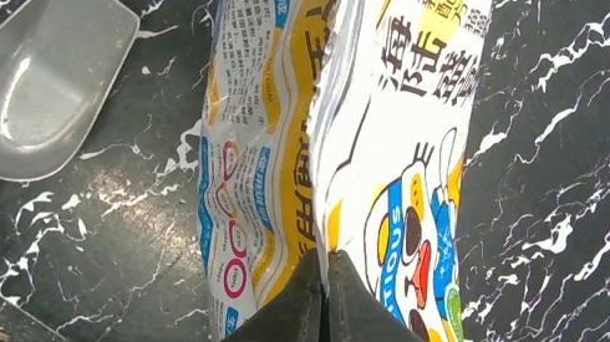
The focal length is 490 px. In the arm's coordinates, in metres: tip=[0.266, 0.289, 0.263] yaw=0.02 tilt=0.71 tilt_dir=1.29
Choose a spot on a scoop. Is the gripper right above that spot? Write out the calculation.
Scoop: pixel (20, 106)
Where the gripper would land: (253, 166)
Error right in the picture ≈ -0.158 m
Error up in the picture ≈ 0.047 m
Picture right, in the arm's axes = (cos(yaw), sin(yaw)) = (cos(0.02), sin(0.02)) = (1.000, 0.020)
Picture up, in the arm's axes = (-sin(yaw), cos(yaw)) = (-0.020, 1.000)
Move = error right × picture right + error up × picture up = -0.158 × (1.000, 0.020) + 0.047 × (-0.020, 1.000) = (-0.159, 0.044) m
Target = tip + move = (0.266, 0.289) + (-0.159, 0.044) = (0.107, 0.333) m
Distance to move = √((-0.159)² + 0.044²) = 0.165 m
Lined up (within 0.02 m)? 0.165 ≥ 0.02, so no
